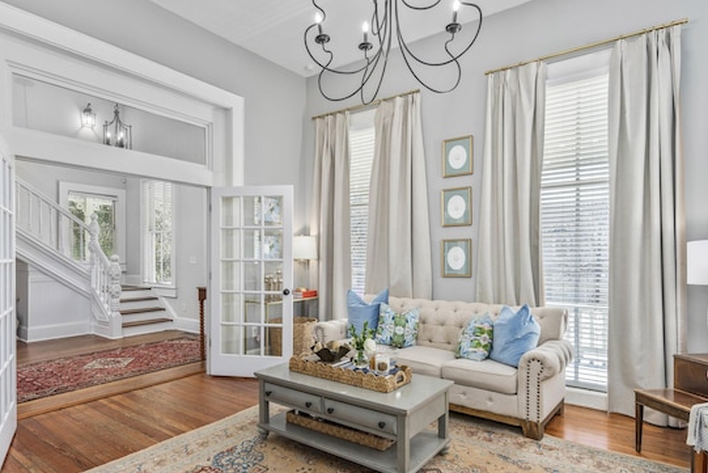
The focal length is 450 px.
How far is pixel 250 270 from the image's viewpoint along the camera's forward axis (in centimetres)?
473

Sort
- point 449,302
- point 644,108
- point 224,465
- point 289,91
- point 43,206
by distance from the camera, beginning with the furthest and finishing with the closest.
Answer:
point 43,206, point 289,91, point 449,302, point 644,108, point 224,465

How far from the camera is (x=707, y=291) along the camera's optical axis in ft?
11.3

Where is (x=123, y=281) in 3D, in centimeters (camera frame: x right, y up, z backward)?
(-443, -85, -845)

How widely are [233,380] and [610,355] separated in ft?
11.1

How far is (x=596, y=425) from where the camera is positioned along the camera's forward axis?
11.5 ft

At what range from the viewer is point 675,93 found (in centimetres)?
350

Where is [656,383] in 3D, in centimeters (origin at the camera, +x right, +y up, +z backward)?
(225, -110, -354)

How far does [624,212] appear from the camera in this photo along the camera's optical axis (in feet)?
12.1

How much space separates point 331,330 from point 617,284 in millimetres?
2419

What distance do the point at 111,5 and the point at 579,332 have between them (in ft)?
16.1

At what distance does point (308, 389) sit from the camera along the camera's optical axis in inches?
111

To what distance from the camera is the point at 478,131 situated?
448cm

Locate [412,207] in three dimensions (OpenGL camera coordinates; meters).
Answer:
(0.62, 0.31, -4.84)

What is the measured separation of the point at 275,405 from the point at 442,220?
2394mm

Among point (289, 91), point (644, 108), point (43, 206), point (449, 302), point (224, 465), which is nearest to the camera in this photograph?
point (224, 465)

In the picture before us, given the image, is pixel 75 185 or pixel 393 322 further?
pixel 75 185

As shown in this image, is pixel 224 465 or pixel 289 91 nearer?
pixel 224 465

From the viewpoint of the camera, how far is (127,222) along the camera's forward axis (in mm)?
8567

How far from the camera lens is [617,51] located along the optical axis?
373 cm

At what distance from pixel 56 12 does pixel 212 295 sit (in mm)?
2825

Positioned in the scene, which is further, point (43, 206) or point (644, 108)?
point (43, 206)

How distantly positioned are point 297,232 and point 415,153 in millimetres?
1818
